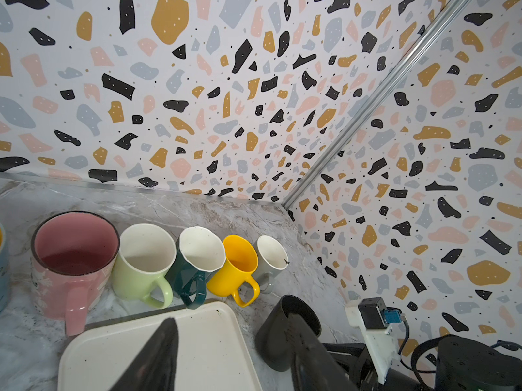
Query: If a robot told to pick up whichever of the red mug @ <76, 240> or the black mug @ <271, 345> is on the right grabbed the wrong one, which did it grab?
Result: The red mug.
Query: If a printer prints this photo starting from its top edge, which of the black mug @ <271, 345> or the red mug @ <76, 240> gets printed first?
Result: The red mug.
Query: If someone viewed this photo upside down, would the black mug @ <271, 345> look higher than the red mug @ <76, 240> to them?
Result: Yes.
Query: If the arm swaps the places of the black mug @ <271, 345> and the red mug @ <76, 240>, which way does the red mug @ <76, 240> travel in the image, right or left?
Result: Right.
